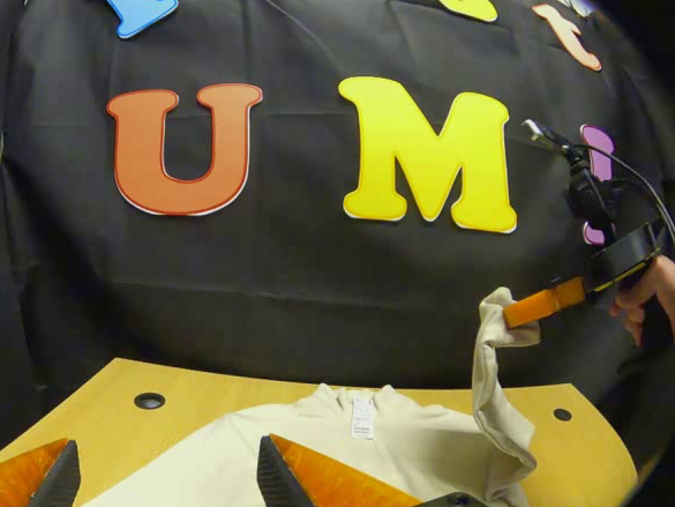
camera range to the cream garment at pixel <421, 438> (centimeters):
47.6
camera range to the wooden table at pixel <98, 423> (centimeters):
37.5
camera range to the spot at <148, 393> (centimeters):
49.1
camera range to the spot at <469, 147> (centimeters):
64.2
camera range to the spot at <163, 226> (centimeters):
60.4
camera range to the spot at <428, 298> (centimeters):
66.3
